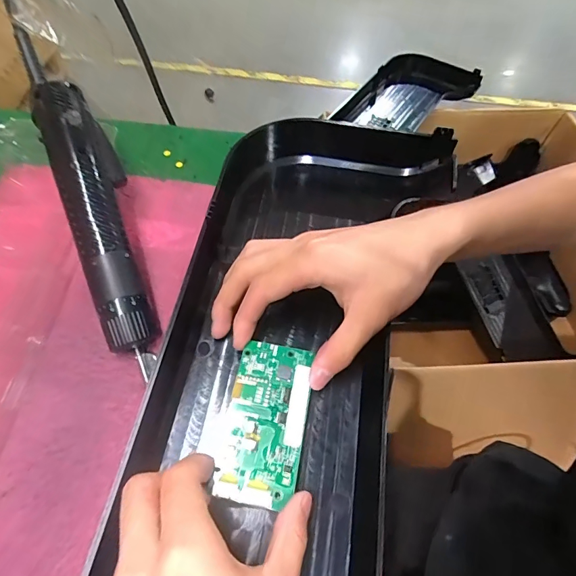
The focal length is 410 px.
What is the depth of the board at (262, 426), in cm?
24.7
